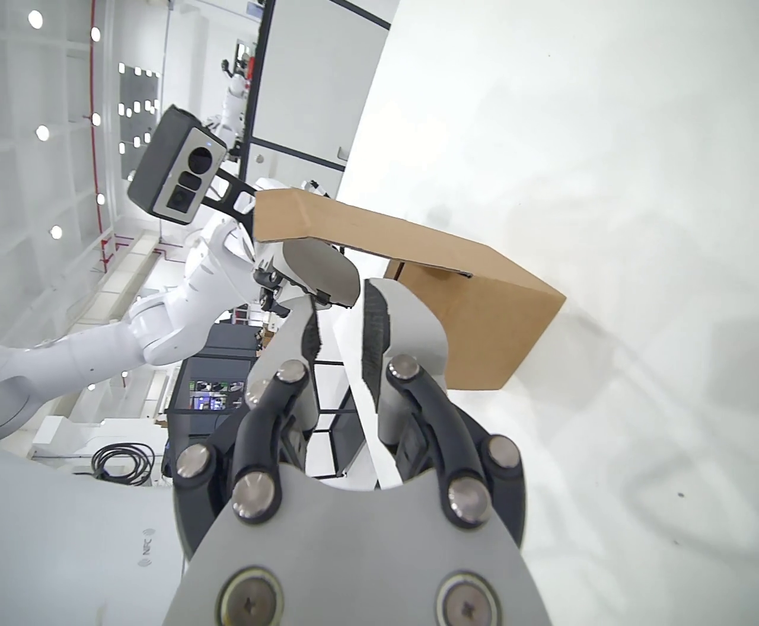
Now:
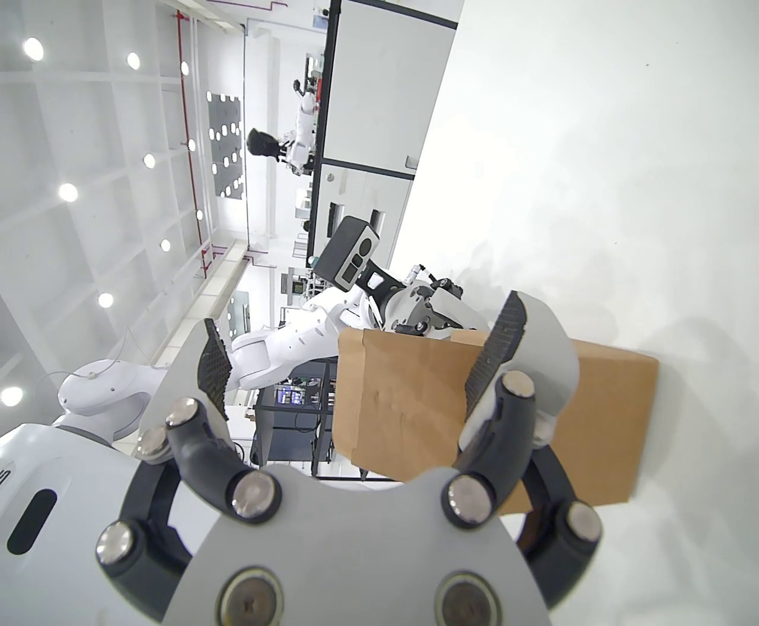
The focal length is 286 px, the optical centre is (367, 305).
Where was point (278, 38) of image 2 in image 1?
[208, 18]
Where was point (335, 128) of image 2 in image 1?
[267, 109]
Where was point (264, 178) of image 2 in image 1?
hidden
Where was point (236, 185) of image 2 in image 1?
hidden
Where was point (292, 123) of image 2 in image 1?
[217, 105]
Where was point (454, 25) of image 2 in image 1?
[387, 25]
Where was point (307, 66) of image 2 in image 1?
[237, 51]
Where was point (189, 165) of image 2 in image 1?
[91, 142]
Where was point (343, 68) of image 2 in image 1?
[278, 48]
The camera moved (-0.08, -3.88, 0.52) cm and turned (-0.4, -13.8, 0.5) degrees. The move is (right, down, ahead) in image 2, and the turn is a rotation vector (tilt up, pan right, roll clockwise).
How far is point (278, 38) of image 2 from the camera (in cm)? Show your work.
Match in image 1: (208, 18)
Lens distortion: too large to triangulate
Depth ≈ 491.1 cm
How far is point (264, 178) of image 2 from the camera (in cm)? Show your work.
Match in image 1: hidden, so can't triangulate
Depth ≈ 574.6 cm
